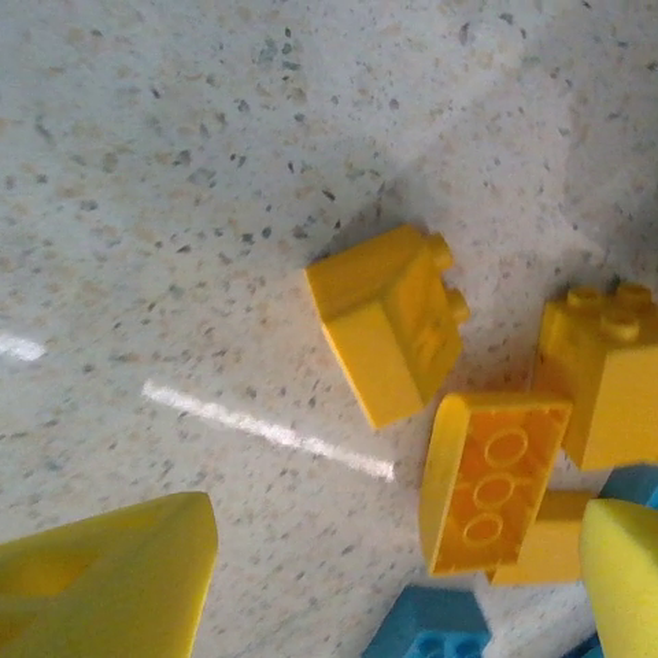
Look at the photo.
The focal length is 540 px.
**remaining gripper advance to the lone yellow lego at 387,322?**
3.1 centimetres.

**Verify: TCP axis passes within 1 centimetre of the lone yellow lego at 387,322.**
No.

